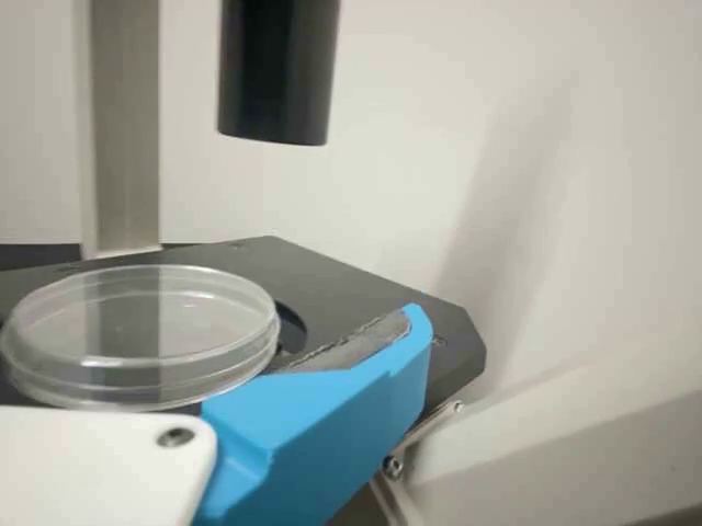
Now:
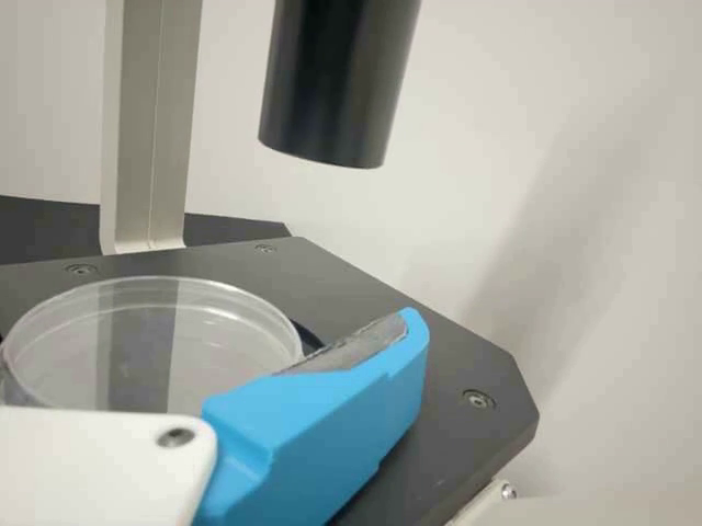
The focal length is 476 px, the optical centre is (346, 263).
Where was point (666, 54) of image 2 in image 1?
[606, 24]
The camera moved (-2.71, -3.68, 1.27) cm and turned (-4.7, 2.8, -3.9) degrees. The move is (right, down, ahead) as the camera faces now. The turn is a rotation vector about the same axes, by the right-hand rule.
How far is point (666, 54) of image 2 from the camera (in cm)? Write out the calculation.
In image 1: (606, 24)
Lens distortion: small
Corrected for the turn = (606, 24) rotated by (4.7, -2.8, 3.9) degrees = (604, -2)
Disparity in x = 604 - 666 = -62 px
Pixels from centre = 604 - 346 = 258 px
Depth = (focal length · move right - pixels from centre · move ahead) / disparity = (476 · (-2.71) - 258 · 1.27) / (-62) = (-1289.96 - 327.66) / (-62) = -1617.62 / (-62) = 26.1 cm
